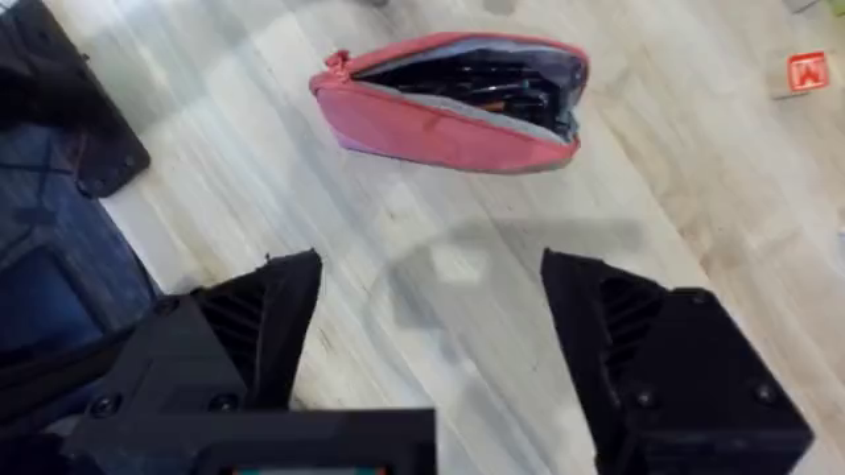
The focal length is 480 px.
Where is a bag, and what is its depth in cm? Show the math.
Pixel: (436, 126)
Opposite edges: (309, 82), (573, 112)
Apparent size = √((573 − 309)² + (112 − 82)²) = 266 px
Physical size ≈ 21.9 cm
Depth = focal length × physical size ÷ apparent size = 480 × 21.9 ÷ 266 = 39.5 cm
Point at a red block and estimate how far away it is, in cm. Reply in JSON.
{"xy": [807, 73], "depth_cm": 39.7}
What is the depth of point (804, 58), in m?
0.396
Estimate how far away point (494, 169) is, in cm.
41.0
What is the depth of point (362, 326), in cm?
47.5
